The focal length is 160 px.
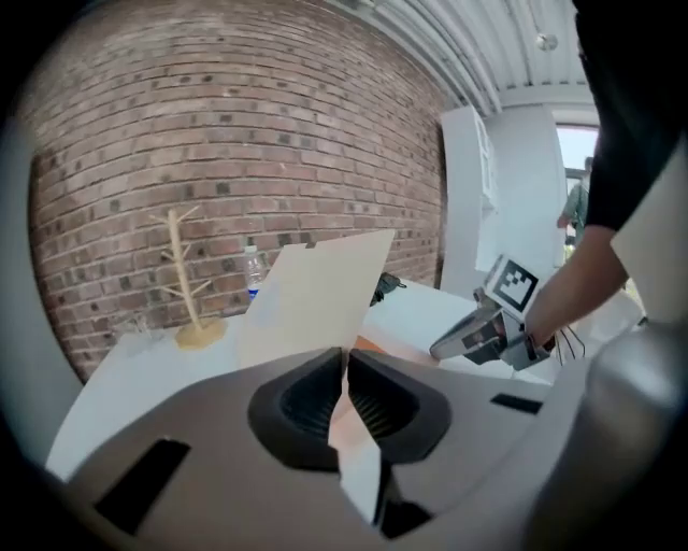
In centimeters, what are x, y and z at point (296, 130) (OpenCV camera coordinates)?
(-16.9, -50.1, 46.1)

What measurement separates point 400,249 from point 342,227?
0.415 m

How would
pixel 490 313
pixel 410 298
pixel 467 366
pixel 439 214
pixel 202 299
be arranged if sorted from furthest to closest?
pixel 439 214 > pixel 410 298 > pixel 202 299 > pixel 467 366 > pixel 490 313

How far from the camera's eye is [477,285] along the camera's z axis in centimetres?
92.9

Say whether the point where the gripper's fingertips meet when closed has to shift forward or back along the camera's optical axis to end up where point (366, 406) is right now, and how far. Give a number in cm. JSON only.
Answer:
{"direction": "back", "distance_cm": 2.7}

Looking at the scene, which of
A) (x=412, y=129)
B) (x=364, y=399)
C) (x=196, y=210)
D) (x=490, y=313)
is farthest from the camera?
(x=412, y=129)

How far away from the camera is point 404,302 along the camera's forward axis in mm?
567

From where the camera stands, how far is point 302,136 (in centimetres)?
47.9

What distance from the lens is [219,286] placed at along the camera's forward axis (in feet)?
1.460

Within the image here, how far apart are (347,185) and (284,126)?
0.330 meters

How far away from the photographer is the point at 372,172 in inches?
26.94

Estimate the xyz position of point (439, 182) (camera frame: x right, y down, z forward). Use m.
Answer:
(0.721, -0.670, 1.035)

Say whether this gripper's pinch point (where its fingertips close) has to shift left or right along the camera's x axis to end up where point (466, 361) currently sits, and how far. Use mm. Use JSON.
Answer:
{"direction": "right", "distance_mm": 267}

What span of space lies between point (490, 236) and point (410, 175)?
1160mm

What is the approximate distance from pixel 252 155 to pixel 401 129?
83.3 cm

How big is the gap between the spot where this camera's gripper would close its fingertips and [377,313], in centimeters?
41.3

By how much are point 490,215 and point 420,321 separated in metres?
1.580

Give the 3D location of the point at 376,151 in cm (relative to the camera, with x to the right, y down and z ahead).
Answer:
(15.9, -57.7, 67.0)

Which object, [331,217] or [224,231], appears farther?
[331,217]

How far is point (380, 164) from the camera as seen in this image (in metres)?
0.697

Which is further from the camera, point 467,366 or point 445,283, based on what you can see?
point 445,283

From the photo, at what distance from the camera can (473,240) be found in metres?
0.922

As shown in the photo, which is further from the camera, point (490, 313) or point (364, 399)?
point (490, 313)

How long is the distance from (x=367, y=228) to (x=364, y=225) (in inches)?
0.76

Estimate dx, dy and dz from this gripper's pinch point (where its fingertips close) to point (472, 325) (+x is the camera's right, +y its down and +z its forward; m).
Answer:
(0.180, 0.026, 0.084)

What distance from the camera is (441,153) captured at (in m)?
1.004

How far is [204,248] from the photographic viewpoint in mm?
399
